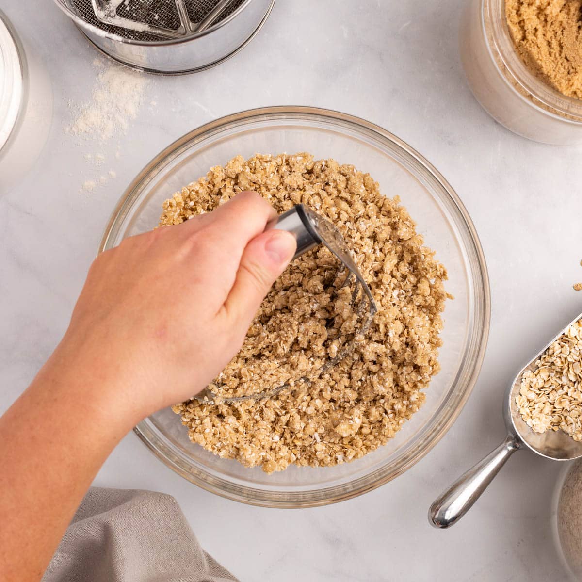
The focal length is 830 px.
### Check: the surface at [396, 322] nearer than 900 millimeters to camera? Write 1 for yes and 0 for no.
1

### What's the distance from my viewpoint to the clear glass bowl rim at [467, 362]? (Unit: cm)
50.5

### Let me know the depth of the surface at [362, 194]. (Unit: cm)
47.7

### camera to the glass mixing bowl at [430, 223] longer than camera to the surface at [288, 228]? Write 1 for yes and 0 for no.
1

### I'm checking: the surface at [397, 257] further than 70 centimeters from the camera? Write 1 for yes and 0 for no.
0

